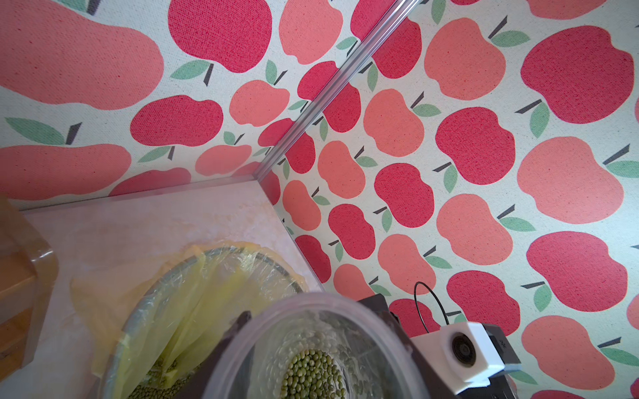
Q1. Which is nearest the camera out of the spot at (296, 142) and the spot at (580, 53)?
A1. spot at (580, 53)

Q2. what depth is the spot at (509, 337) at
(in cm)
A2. 59.2

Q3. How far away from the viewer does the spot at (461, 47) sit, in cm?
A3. 53.9

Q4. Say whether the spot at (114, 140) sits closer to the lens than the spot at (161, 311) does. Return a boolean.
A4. false

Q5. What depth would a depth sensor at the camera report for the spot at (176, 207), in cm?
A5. 56.1

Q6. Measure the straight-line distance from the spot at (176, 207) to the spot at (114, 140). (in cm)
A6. 20.3

